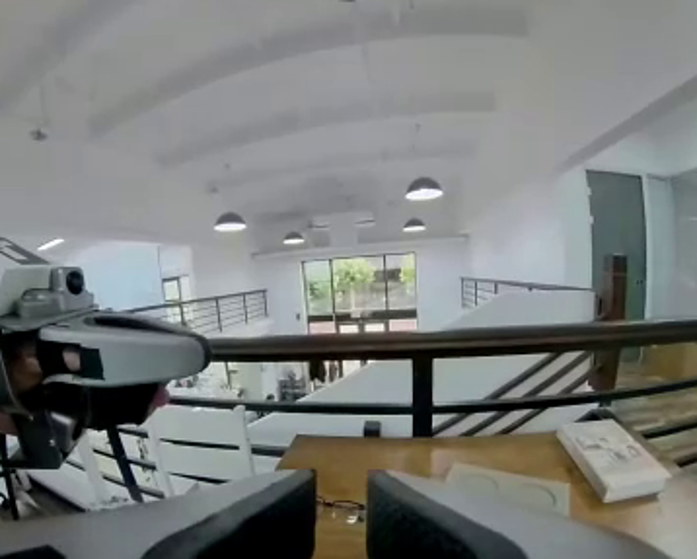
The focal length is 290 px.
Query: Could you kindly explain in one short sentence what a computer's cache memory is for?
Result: Cache memory keeps frequently used data close to the processor so it can be reached more quickly.
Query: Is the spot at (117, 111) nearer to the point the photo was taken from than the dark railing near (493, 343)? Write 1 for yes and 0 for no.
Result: 0
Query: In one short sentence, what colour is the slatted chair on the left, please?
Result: The slatted chair is white.
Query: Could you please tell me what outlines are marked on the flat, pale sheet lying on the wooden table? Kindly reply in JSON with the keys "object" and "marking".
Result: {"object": "flat pale sheet", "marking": "rounded outlines"}
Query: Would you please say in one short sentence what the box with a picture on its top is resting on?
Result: The box is resting on the wooden table.
